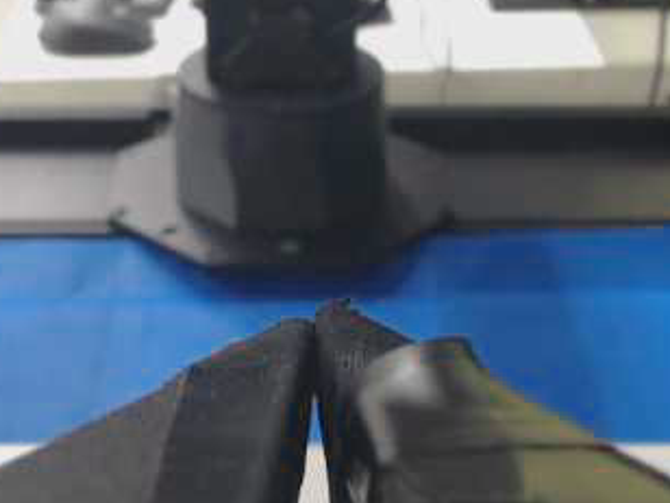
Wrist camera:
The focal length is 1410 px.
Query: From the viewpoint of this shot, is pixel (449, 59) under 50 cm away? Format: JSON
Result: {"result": false}
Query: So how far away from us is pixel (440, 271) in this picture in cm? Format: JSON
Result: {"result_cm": 77.8}
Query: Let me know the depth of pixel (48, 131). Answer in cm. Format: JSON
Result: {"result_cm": 92.0}
